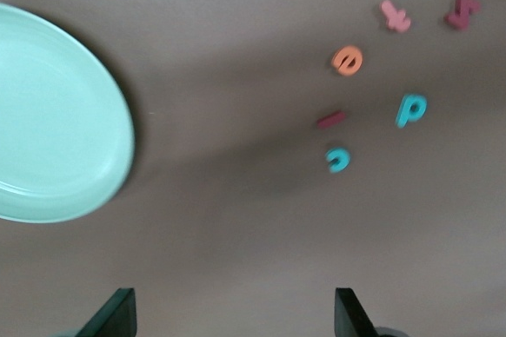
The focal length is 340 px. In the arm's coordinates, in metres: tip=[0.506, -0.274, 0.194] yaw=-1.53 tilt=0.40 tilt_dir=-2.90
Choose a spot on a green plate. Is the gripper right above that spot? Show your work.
Green plate: pixel (38, 129)
Going straight down, the gripper lands at: (229, 140)
Offset right in the image: about -0.175 m
Offset up in the image: about 0.025 m
Image right, in the arm's axes = (cos(yaw), sin(yaw)) = (cos(-1.53), sin(-1.53)) = (0.041, -0.999)
Image up, in the arm's axes = (-sin(yaw), cos(yaw)) = (0.999, 0.041)
Move = offset right * image right + offset up * image up = -0.175 * (0.041, -0.999) + 0.025 * (0.999, 0.041) = (0.018, 0.176) m
Goal = tip + move = (0.506, -0.274) + (0.018, 0.176) = (0.524, -0.098) m
Length of the move = sqrt(0.018^2 + 0.176^2) = 0.177 m
Lined up (within 0.02 m)? 0.177 >= 0.02, so no
